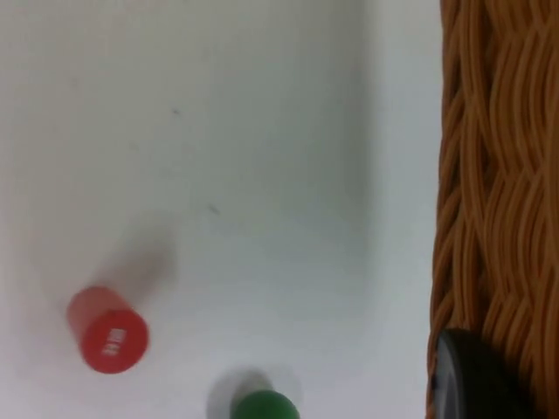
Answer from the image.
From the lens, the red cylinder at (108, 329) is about 23 centimetres away.
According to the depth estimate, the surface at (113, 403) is 29 centimetres from the camera.
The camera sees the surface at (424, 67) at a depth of 38 centimetres.
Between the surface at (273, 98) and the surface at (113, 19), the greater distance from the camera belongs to the surface at (273, 98).
